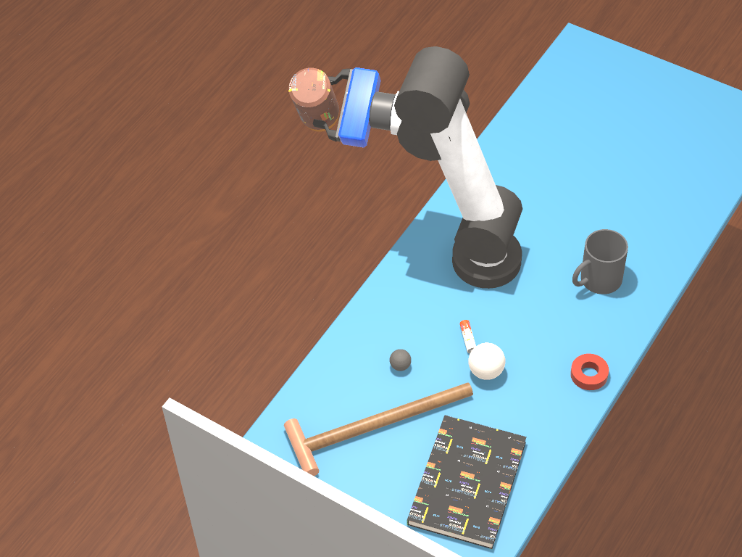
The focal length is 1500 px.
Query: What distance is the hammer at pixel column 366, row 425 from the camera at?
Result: about 2.65 meters
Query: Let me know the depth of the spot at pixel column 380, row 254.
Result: about 3.96 meters
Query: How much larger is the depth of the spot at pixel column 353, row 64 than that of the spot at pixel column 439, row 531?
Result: about 1.86 meters
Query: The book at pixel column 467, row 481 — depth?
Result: about 2.58 meters
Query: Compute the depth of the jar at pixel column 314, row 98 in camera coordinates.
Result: about 2.62 meters
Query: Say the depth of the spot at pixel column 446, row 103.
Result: about 2.52 meters
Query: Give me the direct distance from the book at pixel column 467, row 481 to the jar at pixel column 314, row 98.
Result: about 0.72 meters
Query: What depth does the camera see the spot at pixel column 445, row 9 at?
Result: about 4.53 meters
